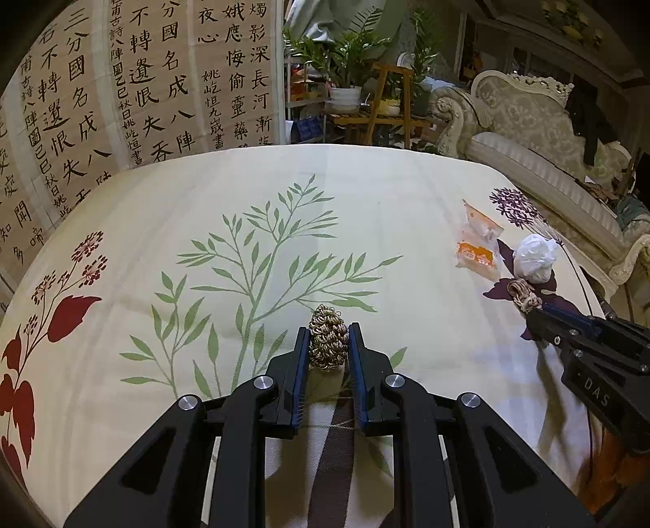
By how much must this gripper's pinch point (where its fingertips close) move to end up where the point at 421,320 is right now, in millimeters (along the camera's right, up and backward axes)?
(60, 5, -19)

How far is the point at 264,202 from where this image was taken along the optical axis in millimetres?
233

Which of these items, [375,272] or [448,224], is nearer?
[375,272]

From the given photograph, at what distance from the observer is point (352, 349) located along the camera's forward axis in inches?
3.86

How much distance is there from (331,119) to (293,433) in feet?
3.886

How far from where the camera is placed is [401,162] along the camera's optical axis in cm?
31.3

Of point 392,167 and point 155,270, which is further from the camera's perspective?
point 392,167

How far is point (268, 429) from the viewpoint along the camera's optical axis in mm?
62

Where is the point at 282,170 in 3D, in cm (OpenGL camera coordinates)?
(-5.5, 12.4, -28.2)

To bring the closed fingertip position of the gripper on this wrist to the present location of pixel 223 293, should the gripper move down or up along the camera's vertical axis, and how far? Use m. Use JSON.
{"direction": "up", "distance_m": 0.021}

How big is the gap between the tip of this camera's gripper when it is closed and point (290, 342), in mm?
23

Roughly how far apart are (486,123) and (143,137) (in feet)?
6.507

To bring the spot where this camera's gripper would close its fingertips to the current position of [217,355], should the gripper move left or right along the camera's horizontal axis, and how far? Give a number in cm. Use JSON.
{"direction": "left", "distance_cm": 6.4}

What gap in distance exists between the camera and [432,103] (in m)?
1.221

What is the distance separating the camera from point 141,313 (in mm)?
142

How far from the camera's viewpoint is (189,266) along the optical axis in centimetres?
17.4

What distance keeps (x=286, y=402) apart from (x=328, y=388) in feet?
0.187

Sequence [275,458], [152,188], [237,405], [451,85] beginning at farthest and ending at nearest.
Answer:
[451,85], [152,188], [275,458], [237,405]

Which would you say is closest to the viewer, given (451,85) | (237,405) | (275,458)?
(237,405)

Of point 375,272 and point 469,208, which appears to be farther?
point 469,208

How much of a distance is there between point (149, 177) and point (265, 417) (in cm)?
39.9

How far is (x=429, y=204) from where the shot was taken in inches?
9.53

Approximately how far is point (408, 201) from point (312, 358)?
0.643 feet

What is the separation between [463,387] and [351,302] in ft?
0.292

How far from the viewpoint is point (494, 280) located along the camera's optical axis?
174 mm

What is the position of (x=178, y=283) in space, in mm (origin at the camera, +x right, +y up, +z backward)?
(-112, -8, -162)

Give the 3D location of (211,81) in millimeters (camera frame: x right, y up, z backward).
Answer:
(-383, 628, -567)
